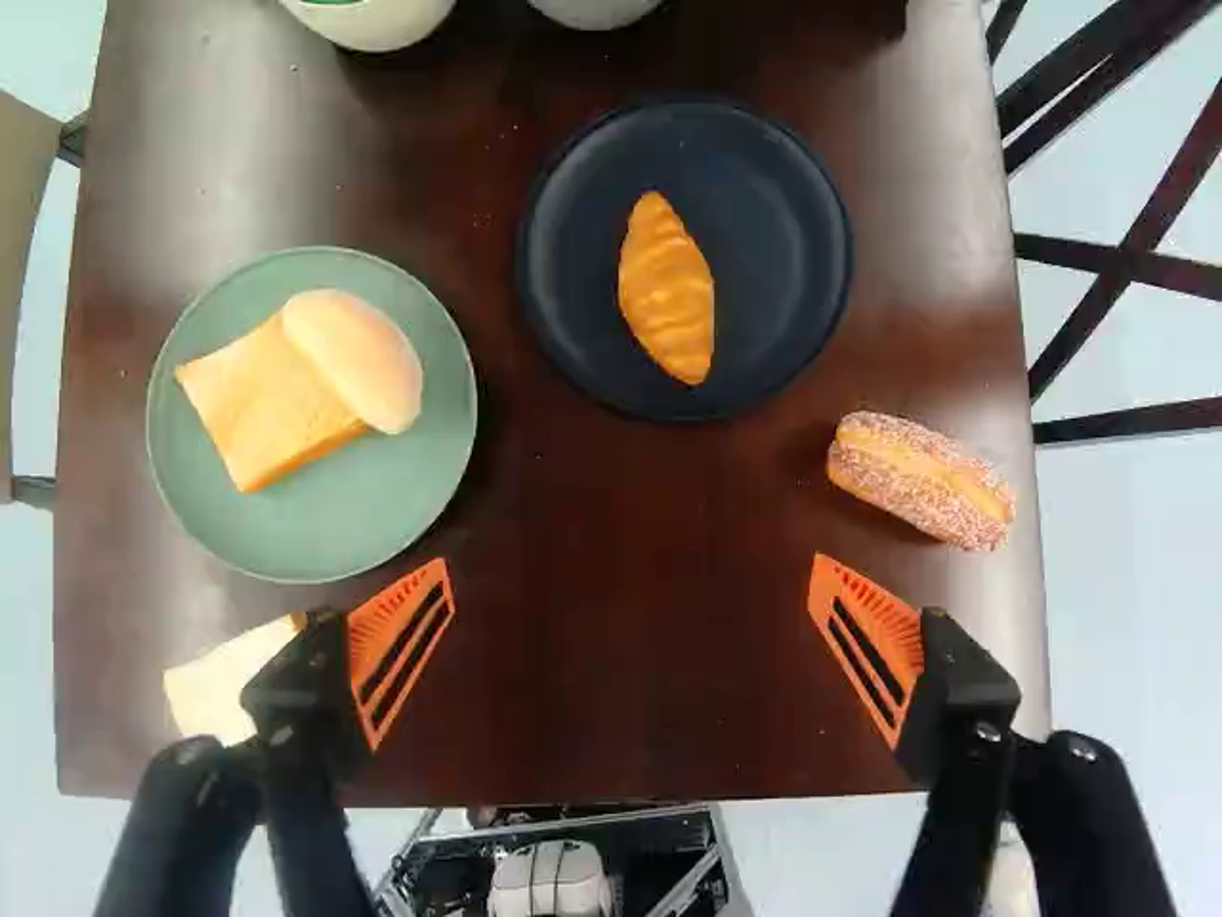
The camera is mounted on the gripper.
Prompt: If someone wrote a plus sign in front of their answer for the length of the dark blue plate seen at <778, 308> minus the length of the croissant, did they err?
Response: no

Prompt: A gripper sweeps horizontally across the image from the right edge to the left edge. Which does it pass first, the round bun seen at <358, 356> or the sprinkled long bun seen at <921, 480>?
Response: the sprinkled long bun

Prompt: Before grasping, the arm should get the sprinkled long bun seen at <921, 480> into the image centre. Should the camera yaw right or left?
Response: right

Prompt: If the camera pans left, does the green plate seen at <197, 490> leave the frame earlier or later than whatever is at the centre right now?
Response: later

